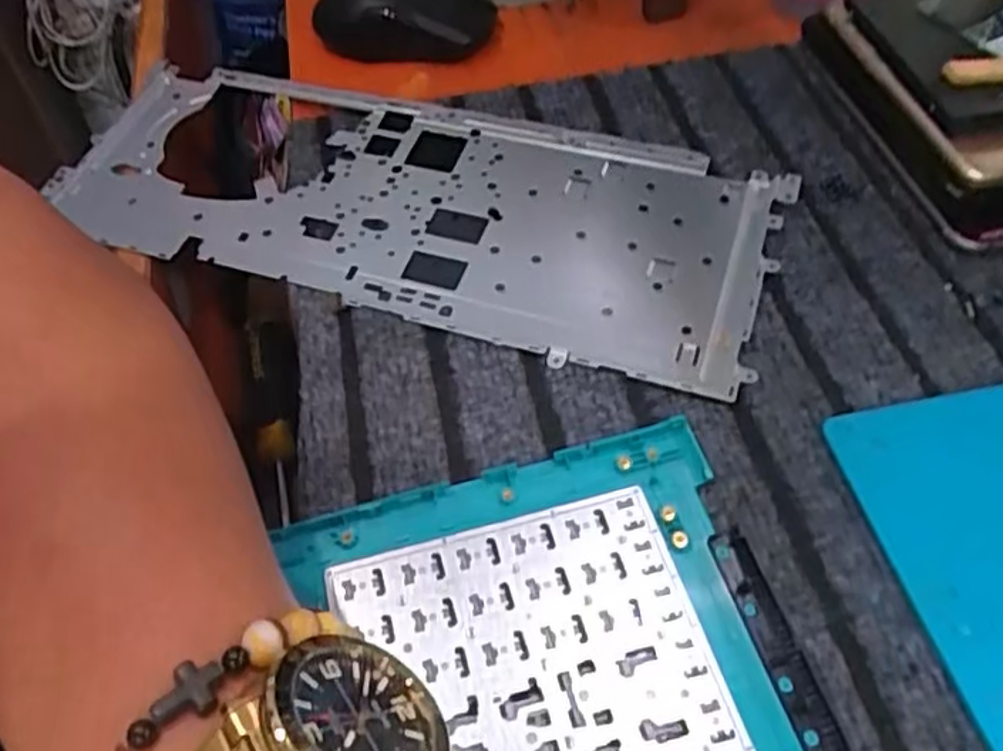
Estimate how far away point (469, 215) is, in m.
0.39
